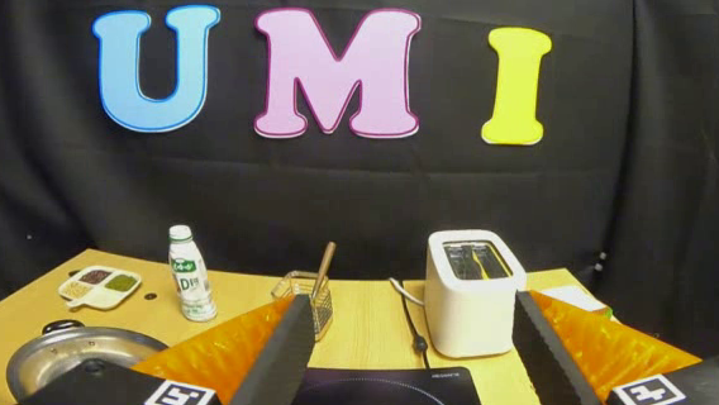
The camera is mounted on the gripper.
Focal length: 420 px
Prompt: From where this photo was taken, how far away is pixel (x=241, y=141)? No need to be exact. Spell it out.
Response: eighty-nine centimetres

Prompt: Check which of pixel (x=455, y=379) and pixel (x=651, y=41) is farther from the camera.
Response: pixel (x=651, y=41)

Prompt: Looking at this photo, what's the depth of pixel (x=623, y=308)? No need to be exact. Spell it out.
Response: ninety-eight centimetres

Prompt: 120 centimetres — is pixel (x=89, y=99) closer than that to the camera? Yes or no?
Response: yes

